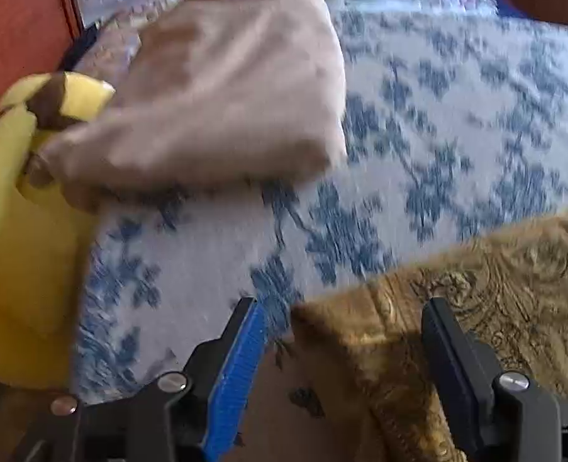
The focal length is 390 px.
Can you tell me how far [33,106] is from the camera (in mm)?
341

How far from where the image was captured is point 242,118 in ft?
0.60

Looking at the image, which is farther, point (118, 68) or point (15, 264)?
point (118, 68)

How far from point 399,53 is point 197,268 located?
0.23 metres

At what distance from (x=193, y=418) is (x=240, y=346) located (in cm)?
2.6

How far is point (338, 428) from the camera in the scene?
0.380 ft

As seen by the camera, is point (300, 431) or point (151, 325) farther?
point (151, 325)

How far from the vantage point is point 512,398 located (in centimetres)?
6.4

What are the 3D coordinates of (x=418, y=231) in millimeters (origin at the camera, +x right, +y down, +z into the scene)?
(60, 0, 167)

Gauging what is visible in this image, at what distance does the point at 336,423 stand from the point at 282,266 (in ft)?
0.23

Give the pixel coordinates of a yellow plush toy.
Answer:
(3, 231)

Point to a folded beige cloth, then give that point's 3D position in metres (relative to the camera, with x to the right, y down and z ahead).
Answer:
(236,92), at (-0.027, -0.073, 0.196)

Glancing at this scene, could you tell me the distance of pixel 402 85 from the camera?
0.794 ft

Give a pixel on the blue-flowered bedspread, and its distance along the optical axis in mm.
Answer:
(506, 118), 218 mm

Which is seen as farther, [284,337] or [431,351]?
[284,337]

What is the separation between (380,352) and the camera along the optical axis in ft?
0.35

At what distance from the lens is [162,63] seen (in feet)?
0.72

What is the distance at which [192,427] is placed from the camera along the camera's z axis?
7.2cm

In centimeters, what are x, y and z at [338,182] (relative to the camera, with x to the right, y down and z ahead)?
(2.7, -2.4, 18.9)

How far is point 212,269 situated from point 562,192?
0.19 meters
